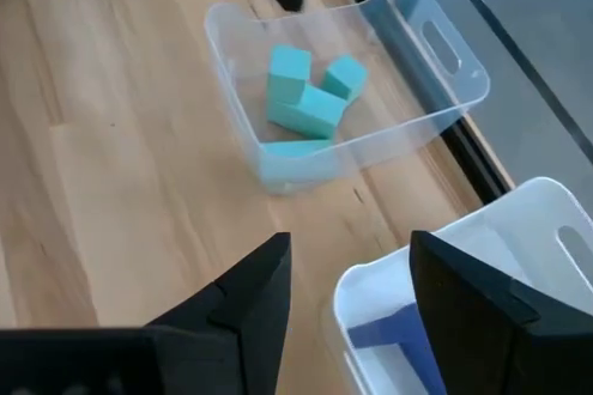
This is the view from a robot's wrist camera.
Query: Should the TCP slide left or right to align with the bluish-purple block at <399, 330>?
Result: Right
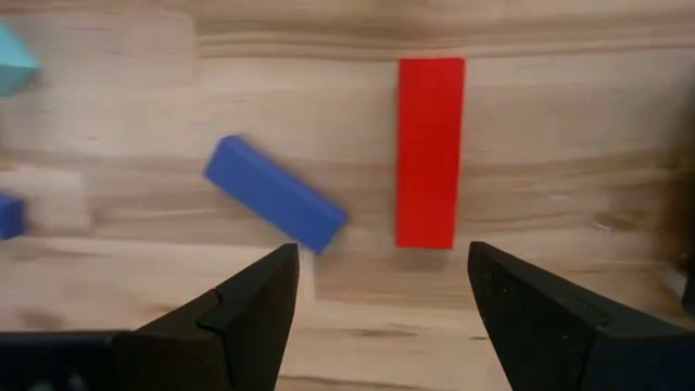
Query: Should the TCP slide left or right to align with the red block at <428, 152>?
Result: Right
